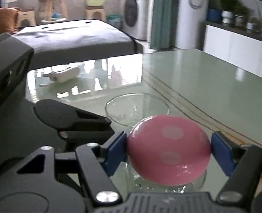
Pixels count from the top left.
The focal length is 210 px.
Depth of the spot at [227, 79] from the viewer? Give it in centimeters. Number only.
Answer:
73
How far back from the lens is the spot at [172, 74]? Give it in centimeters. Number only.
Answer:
75
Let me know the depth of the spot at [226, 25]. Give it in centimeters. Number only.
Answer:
242
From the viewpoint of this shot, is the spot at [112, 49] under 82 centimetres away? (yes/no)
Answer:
No.
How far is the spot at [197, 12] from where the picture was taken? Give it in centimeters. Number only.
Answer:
272
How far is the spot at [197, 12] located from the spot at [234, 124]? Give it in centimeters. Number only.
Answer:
271
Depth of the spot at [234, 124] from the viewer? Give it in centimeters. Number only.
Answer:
47
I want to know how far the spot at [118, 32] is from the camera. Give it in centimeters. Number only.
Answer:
169
